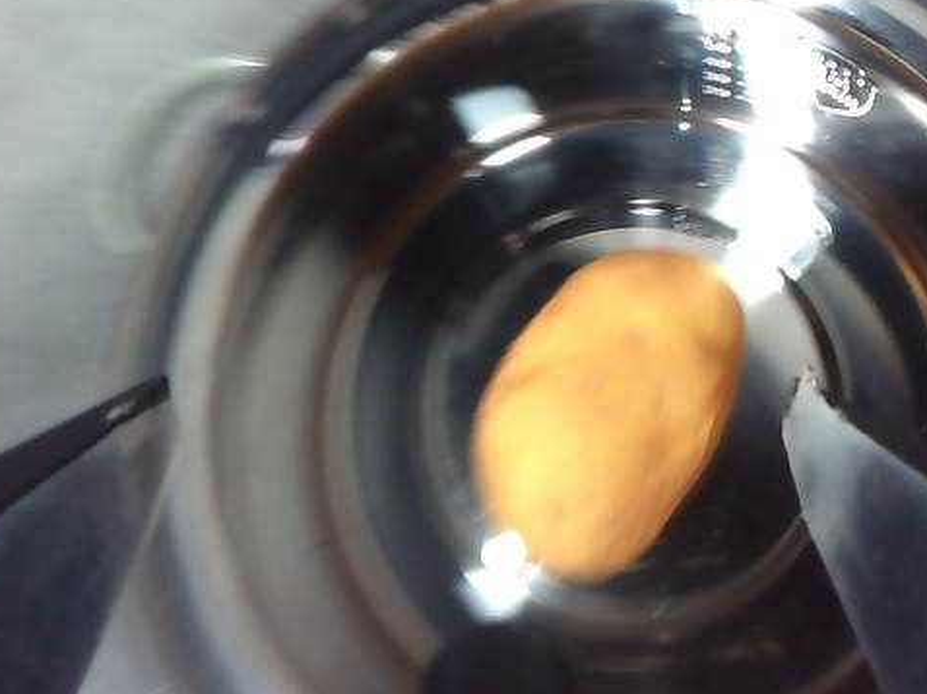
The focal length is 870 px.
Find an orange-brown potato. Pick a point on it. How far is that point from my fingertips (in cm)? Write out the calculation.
Where the fingertips would meet: pixel (484, 400), depth ≈ 13.4 cm
Orange-brown potato: pixel (609, 411), depth ≈ 21.5 cm
Ahead = object depth − fingertip depth = 21.5 − 13.4 = 8.1 cm
Right of the fingertips ≈ 3.1 cm
Down from the fingertips ≈ 1.8 cm
Total distance = √(ahead² + right² + down²) = √(8.1² + 3.1² + 1.8²) = 8.9 cm
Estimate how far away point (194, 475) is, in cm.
21.6
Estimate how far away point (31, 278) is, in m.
0.396
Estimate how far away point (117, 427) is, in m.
0.110
